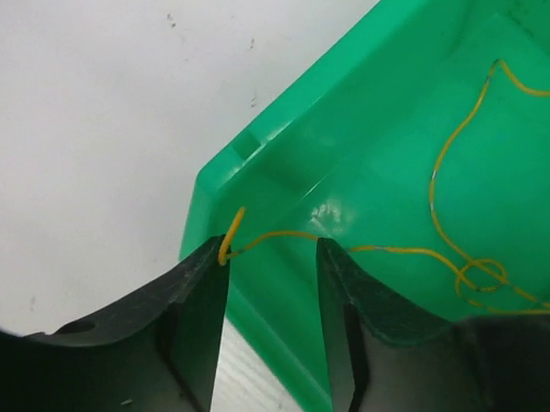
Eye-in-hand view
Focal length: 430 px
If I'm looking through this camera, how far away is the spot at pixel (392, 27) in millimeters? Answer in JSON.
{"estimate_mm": 122}

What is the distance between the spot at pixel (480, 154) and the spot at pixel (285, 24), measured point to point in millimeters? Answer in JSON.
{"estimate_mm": 109}

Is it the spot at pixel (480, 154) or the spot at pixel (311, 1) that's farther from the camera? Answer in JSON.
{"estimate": "spot at pixel (311, 1)"}

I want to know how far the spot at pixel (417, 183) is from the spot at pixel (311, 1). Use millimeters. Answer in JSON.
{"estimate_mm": 102}

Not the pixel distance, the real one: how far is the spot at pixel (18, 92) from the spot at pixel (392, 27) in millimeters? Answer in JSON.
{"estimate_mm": 215}

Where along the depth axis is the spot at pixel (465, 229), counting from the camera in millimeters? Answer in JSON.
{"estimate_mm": 174}

